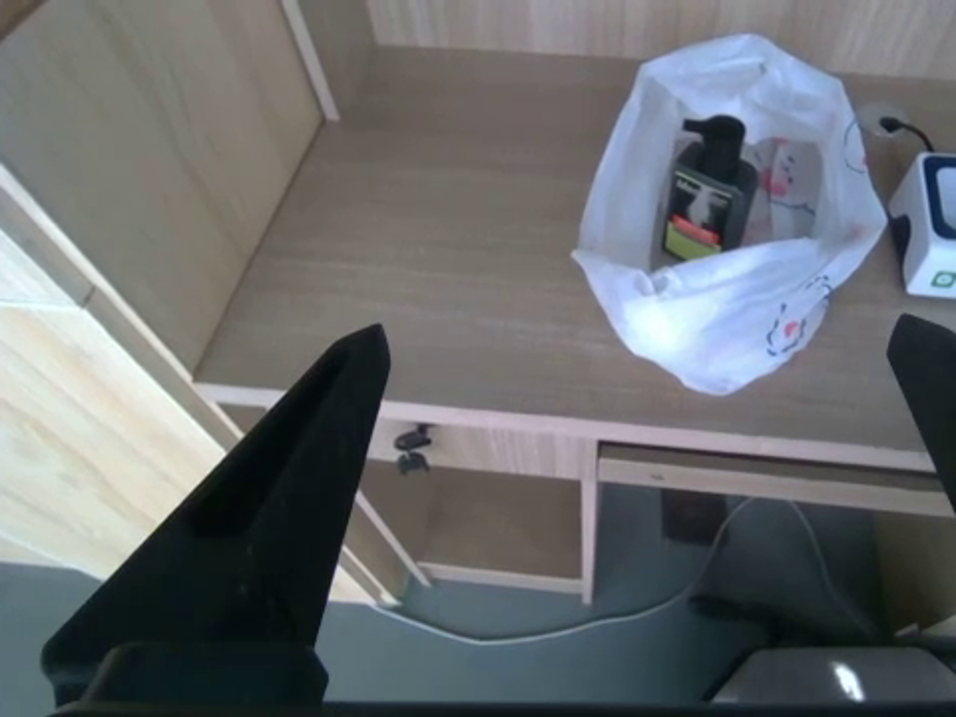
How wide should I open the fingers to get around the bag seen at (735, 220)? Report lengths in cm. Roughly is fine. 22
